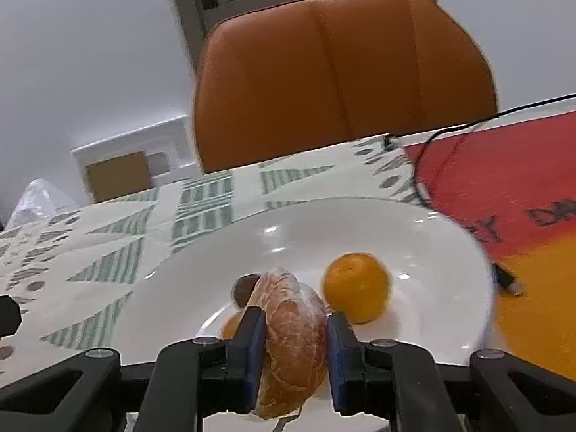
Which way does the white plate at (444,254) travel if it's shoved outward, away from the photo's middle, right or left?
a: left b: right
b
Pushing the white plate at (444,254) from its left side in the image, would it travel toward the middle or the edge of the photo?
a: the middle b: the edge
b
